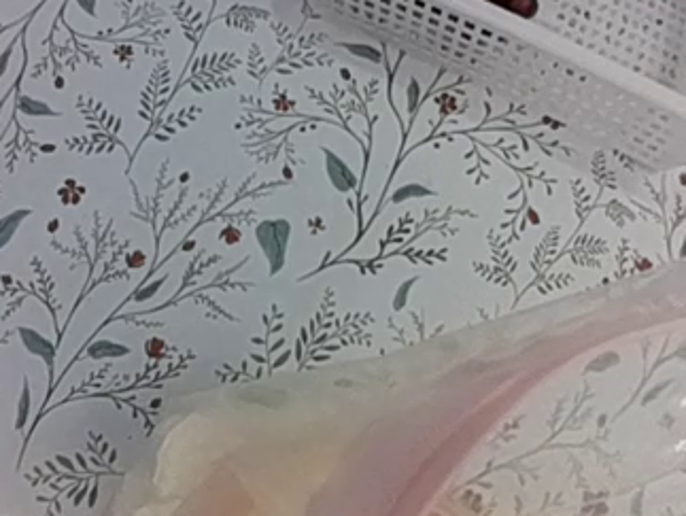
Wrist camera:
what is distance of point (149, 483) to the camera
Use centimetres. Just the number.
33.6
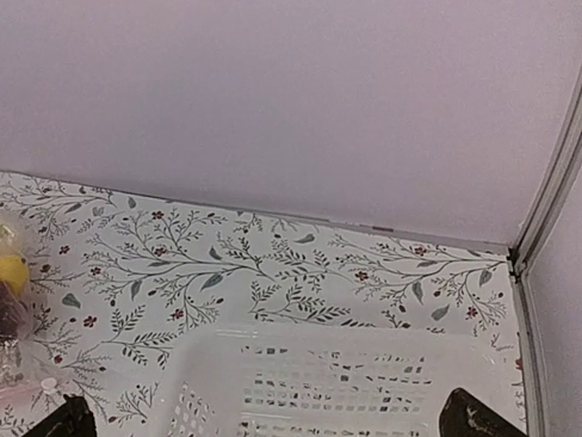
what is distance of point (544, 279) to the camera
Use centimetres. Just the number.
46.4
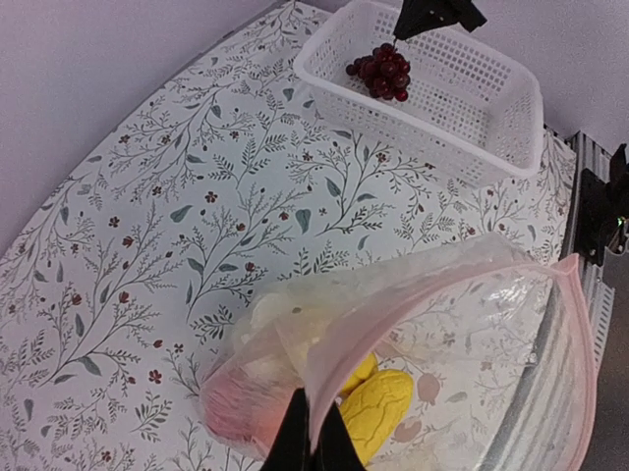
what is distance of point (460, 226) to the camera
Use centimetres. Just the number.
43.0
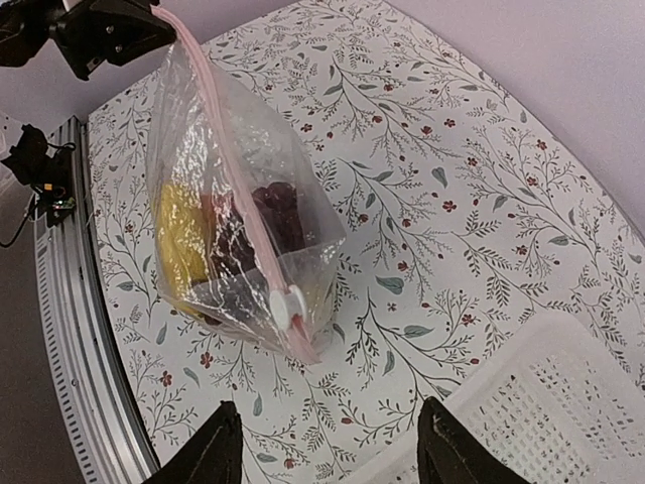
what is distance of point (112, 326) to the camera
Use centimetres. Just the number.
41.2
